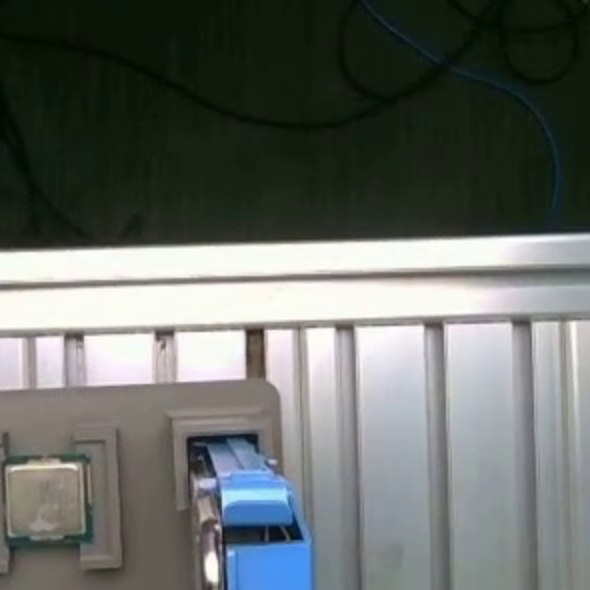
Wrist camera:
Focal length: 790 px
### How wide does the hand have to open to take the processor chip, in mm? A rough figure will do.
around 34 millimeters

